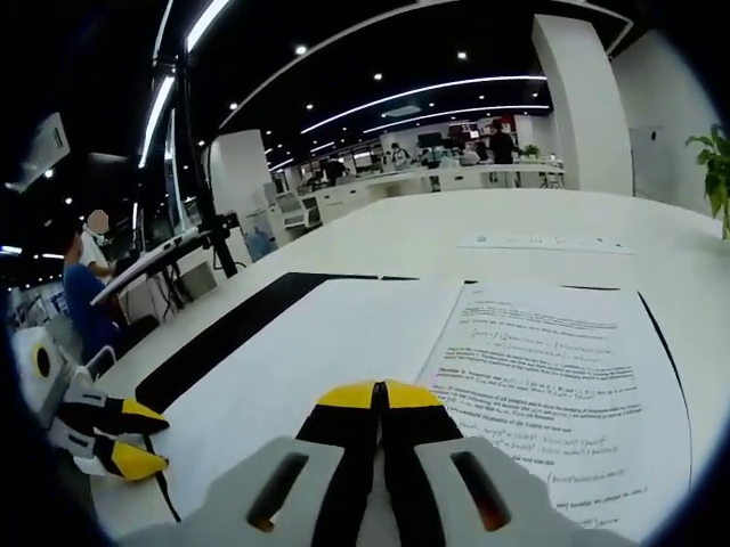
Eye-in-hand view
What is the distance between the camera and the point at 505,237 in centimeters? Digits only.
32
What depth does the camera see the point at 340,374 at in centimeters? Digits only.
15
What is the distance between the camera and the point at 187,393 in centimeters? Digits only.
16
Does the point at 391,162 appear closer to the camera than the point at 532,155 in this picture? Yes or no?
No
Looking at this photo, what's the depth of the point at 228,170 in centimeters? Digits only.
356
How far is the point at 325,206 from me, looking through this camera in centimeters? Digits only.
270
How distant is the point at 340,374 from the point at 228,170 in centimeters? Digits only.
483
